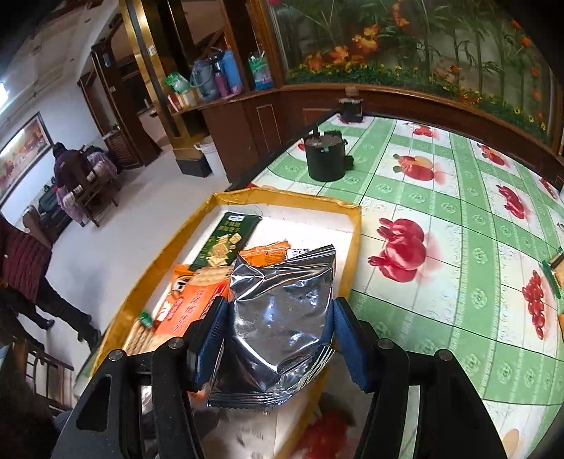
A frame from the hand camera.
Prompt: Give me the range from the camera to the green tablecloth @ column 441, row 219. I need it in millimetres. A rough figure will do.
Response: 214 millimetres

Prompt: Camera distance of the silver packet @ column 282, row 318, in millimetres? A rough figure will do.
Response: 108 millimetres

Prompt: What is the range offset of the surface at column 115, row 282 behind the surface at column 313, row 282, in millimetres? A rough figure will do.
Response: 1237 millimetres

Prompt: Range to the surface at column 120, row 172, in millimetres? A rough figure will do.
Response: 3090 millimetres

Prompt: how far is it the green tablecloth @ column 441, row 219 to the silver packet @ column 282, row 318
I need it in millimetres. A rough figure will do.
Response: 238 millimetres

